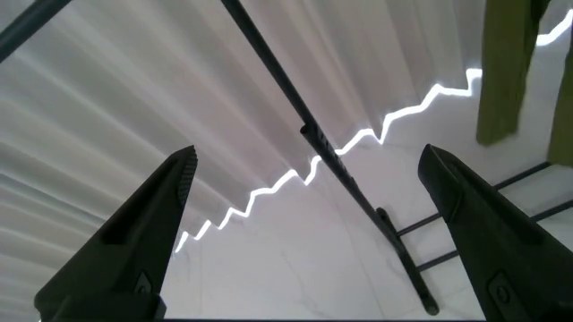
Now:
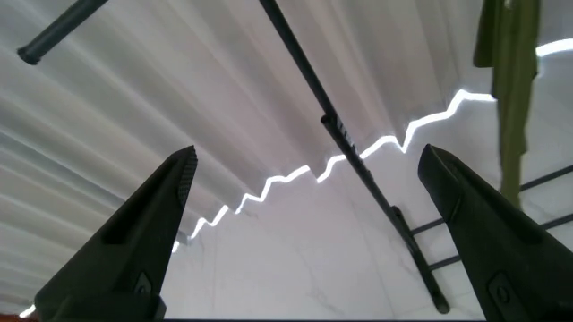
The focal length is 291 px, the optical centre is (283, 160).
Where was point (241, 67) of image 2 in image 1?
[218, 74]
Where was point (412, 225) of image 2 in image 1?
[398, 226]
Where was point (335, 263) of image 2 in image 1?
[324, 270]
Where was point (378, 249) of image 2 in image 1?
[366, 254]
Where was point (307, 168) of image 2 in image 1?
[292, 173]
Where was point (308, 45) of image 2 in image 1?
[286, 49]
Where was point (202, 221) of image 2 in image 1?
[186, 235]
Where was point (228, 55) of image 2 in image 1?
[204, 62]
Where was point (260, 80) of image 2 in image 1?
[238, 87]
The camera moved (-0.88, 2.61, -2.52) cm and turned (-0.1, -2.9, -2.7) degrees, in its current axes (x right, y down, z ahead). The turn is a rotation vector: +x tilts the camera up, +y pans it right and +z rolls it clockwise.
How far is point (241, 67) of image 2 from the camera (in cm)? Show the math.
Match in image 1: (218, 74)
Lens distortion: small
Corrected for the turn = (218, 74) rotated by (0.1, 2.9, 2.7) degrees = (237, 72)
Parallax in y = 72 - 67 = 5 px, too small to triangulate
Estimated depth ≈ 110.4 cm
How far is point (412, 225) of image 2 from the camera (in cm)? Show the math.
Match in image 1: (398, 226)
Lens distortion: small
Corrected for the turn = (398, 226) rotated by (0.1, 2.9, 2.7) degrees = (412, 233)
Parallax in y = 233 - 225 = 8 px, too small to triangulate
Estimated depth ≈ 108.7 cm
